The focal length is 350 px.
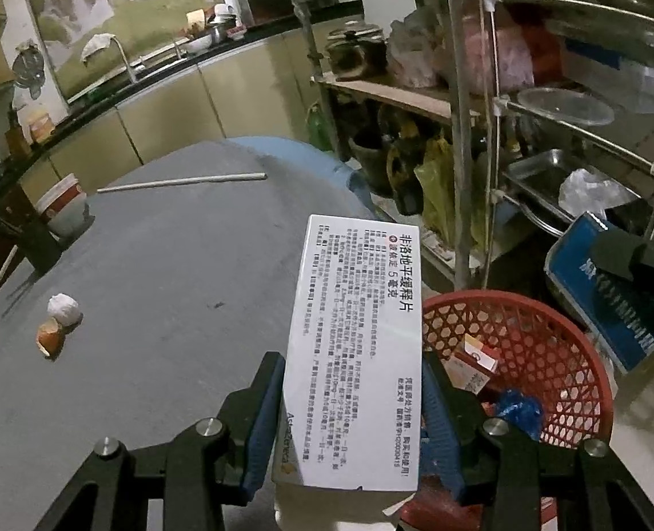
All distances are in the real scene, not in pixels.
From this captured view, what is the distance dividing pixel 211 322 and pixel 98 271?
0.939 ft

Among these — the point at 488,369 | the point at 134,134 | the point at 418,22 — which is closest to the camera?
the point at 488,369

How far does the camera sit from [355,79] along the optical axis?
925 mm

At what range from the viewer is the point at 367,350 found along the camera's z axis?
11.4cm

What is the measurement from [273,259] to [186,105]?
1437mm

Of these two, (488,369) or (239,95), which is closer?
(488,369)

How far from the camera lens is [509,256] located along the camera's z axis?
83.4cm

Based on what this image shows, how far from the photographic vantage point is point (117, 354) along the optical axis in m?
0.325

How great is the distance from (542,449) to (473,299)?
289 millimetres

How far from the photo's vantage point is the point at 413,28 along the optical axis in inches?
25.26

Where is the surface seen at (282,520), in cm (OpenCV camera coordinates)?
(-1.7, 8.9, 9.8)

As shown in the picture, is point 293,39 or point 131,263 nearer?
point 131,263

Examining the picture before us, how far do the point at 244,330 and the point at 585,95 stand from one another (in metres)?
0.666

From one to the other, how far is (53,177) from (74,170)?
0.398 feet

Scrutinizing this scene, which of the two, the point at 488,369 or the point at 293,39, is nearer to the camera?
the point at 488,369

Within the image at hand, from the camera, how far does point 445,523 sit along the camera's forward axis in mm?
189

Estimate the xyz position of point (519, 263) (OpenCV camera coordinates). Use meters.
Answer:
(0.520, -0.008, 0.848)

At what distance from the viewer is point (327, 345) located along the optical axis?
11.5cm

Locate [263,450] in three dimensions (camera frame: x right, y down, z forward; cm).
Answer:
(-1.7, 4.7, 8.1)

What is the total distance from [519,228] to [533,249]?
6.8 centimetres

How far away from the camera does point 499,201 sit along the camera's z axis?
625mm

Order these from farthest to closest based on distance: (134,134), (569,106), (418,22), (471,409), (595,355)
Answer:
1. (134,134)
2. (418,22)
3. (569,106)
4. (595,355)
5. (471,409)

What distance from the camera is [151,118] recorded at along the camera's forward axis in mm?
1404
